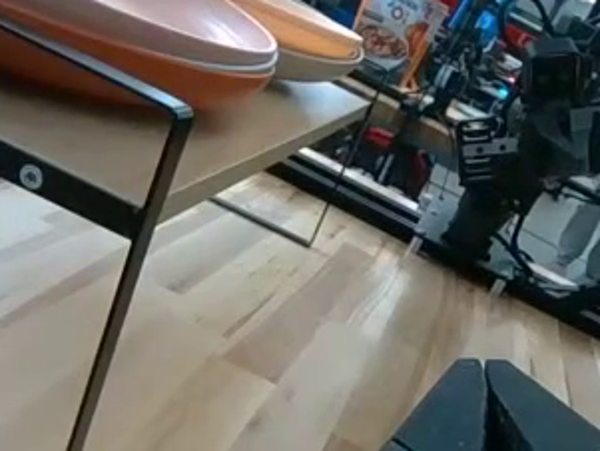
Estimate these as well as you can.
- Estimate, in the real 3D scene, the distance from the spot at pixel (331, 394) to the spot at pixel (329, 432). (Unit: m)
= 0.041
- What depth would a depth sensor at the camera report for the spot at pixel (455, 376)? (Unit: m)
= 0.092
- The spot at pixel (331, 394) — depth? (Unit: m)
= 0.435
